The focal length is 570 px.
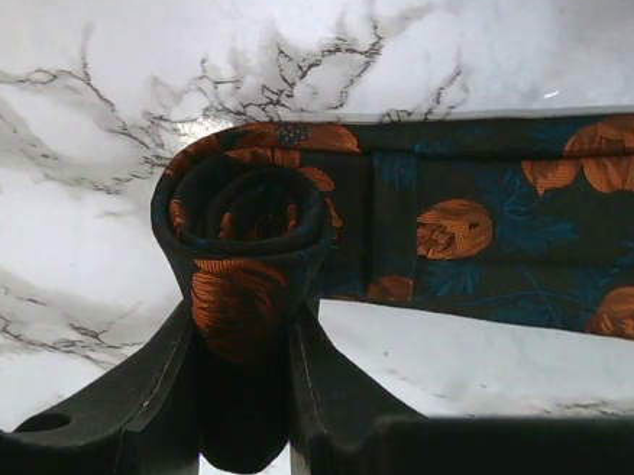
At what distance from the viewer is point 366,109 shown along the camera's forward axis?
6.82 inches

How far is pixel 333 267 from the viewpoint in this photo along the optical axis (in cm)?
18.6

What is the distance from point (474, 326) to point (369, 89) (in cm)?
9.1

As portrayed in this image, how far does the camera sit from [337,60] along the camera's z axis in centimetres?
16.8

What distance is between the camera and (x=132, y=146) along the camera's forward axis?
0.19 metres

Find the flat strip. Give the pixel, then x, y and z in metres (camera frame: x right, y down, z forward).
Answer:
(527, 223), at (0.060, -0.004, 0.167)

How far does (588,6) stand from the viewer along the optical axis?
0.15 metres

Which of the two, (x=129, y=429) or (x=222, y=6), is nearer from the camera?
(x=129, y=429)

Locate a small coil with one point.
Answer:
(245, 230)

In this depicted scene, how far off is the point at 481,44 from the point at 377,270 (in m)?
0.07

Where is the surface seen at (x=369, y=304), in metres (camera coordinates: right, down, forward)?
(0.019, 0.024, 0.206)

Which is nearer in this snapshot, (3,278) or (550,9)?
(550,9)

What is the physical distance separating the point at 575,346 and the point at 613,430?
0.18m

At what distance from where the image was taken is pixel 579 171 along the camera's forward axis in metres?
0.16

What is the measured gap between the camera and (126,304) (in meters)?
0.23

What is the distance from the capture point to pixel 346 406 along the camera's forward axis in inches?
3.21

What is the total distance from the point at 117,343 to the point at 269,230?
0.12m

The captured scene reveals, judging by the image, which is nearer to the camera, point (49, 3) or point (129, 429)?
point (129, 429)

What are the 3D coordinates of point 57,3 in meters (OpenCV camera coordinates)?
(-0.082, -0.074, 0.172)
